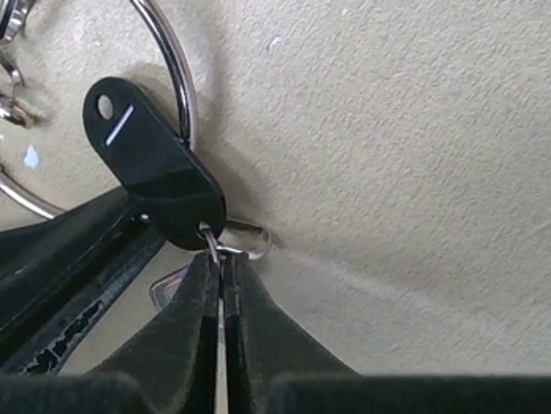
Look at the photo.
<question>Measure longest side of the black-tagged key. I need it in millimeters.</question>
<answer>43 mm</answer>
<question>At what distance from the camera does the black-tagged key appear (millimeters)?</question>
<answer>150 mm</answer>
